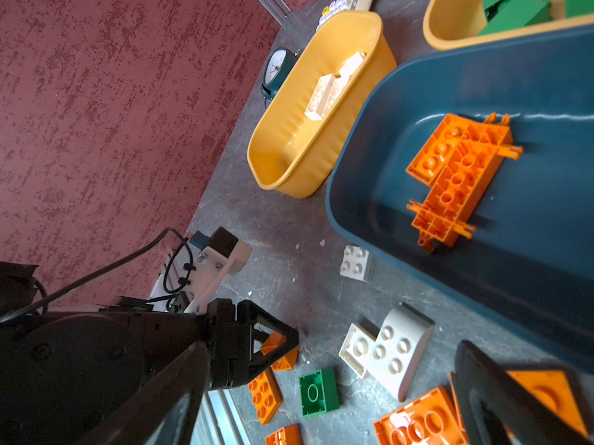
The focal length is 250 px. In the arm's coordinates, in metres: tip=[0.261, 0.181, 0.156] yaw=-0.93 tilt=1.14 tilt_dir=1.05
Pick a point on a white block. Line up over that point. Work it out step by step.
White block: pixel (404, 334)
Going straight down, the gripper lands at: (453, 367)
Gap right in the picture ≈ -0.026 m
Gap up in the picture ≈ 0.022 m
Picture right, in the arm's axes = (cos(yaw), sin(yaw)) = (cos(-0.93), sin(-0.93)) = (0.598, -0.802)
Picture up, in the arm's axes = (-sin(yaw), cos(yaw)) = (0.802, 0.598)
Move = gap right × picture right + gap up × picture up = -0.026 × (0.598, -0.802) + 0.022 × (0.802, 0.598) = (0.002, 0.034) m
Target = tip + move = (0.261, 0.181) + (0.002, 0.034) = (0.263, 0.215) m
Distance to move = √(0.002² + 0.034²) = 0.034 m
Lined up to begin with (within 0.02 m)? 0.034 ≥ 0.02, so no
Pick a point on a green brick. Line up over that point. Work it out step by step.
Green brick: pixel (320, 395)
Going straight down, the gripper lands at: (453, 367)
Gap right in the picture ≈ -0.122 m
Gap up in the picture ≈ -0.021 m
Picture right, in the arm's axes = (cos(yaw), sin(yaw)) = (cos(-0.93), sin(-0.93)) = (0.598, -0.802)
Picture up, in the arm's axes = (-sin(yaw), cos(yaw)) = (0.802, 0.598)
Move = gap right × picture right + gap up × picture up = -0.122 × (0.598, -0.802) + (-0.021) × (0.802, 0.598) = (-0.090, 0.085) m
Target = tip + move = (0.261, 0.181) + (-0.090, 0.085) = (0.171, 0.266) m
Distance to move = √((-0.090)² + 0.085²) = 0.124 m
Lined up to begin with (within 0.02 m)? 0.124 ≥ 0.02, so no
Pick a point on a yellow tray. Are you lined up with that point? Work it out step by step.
Yellow tray: pixel (280, 139)
Going straight down, the gripper lands at: (453, 367)
Gap right in the picture ≈ -0.203 m
Gap up in the picture ≈ 0.327 m
Picture right, in the arm's axes = (cos(yaw), sin(yaw)) = (cos(-0.93), sin(-0.93)) = (0.598, -0.802)
Picture up, in the arm's axes = (-sin(yaw), cos(yaw)) = (0.802, 0.598)
Move = gap right × picture right + gap up × picture up = -0.203 × (0.598, -0.802) + 0.327 × (0.802, 0.598) = (0.141, 0.358) m
Target = tip + move = (0.261, 0.181) + (0.141, 0.358) = (0.402, 0.539) m
Distance to move = √(0.141² + 0.358²) = 0.385 m
Lined up (within 0.02 m)? 0.385 ≥ 0.02, so no
